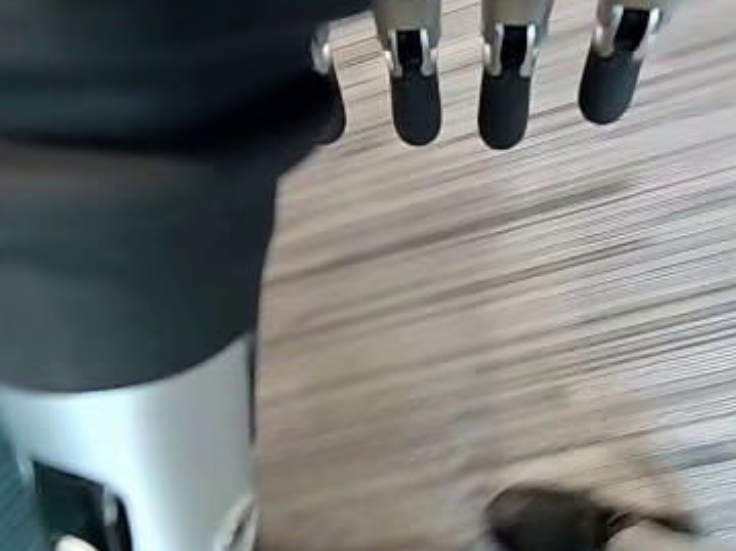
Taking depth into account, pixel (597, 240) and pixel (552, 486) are 0.249 metres apart.
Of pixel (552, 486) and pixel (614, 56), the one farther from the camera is pixel (552, 486).
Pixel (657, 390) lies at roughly 0.602 metres from the camera.
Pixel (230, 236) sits 0.071 metres from the camera.
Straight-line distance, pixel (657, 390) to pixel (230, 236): 0.612 metres.
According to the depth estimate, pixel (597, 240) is 0.663 metres from the camera.
